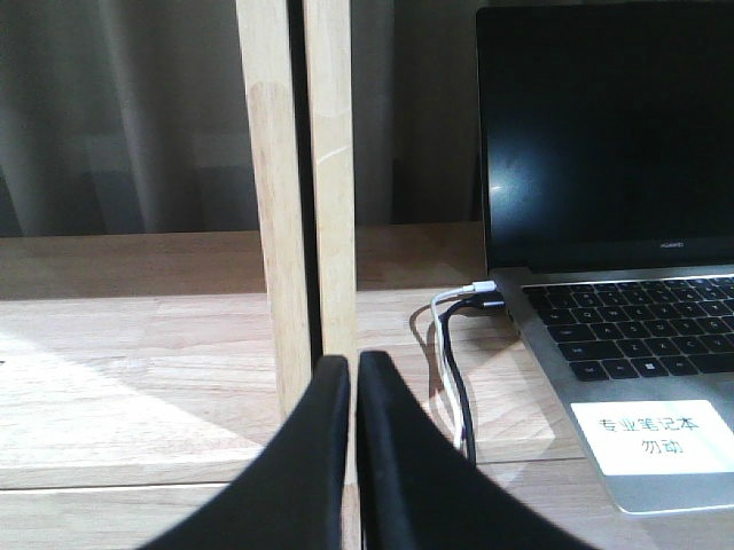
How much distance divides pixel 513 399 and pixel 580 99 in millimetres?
258

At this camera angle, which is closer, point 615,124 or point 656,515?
point 656,515

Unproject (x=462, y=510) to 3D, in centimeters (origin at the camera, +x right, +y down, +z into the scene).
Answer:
(1.2, 2.9, 6.4)

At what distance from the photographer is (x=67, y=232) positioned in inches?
25.79

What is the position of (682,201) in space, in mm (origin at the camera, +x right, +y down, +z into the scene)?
(271, -42, 473)

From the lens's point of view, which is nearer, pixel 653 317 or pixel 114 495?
pixel 114 495

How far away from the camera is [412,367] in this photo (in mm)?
381

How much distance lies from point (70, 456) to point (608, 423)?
29.8 centimetres

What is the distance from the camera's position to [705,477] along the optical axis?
284mm

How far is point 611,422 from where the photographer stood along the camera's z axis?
317mm

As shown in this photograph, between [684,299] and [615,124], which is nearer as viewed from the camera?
[684,299]

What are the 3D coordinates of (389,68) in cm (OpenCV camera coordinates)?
(3.5, -18.8, 58.2)

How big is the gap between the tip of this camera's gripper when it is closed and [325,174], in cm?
14.1

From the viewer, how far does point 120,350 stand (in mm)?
403

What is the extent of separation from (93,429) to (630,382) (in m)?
0.319

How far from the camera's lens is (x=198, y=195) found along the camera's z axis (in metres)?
0.642

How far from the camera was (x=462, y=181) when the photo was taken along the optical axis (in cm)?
64.0

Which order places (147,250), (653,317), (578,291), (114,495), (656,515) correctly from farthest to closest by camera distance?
(147,250) > (578,291) > (653,317) > (114,495) > (656,515)

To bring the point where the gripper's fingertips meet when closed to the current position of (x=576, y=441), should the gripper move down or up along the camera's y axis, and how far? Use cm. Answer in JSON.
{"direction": "down", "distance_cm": 7.7}

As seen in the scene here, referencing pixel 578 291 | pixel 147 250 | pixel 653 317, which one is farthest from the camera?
pixel 147 250

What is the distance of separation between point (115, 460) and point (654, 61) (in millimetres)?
486

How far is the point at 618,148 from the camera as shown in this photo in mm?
468

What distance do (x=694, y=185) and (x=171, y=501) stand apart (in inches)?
17.99

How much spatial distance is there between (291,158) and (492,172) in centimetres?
26.8

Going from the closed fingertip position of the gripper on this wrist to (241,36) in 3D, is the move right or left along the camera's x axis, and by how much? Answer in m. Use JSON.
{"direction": "left", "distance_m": 0.042}

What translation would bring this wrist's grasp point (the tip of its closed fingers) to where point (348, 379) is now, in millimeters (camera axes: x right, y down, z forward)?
(-2, -6, -14)

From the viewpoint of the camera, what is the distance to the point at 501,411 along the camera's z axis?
34.3cm
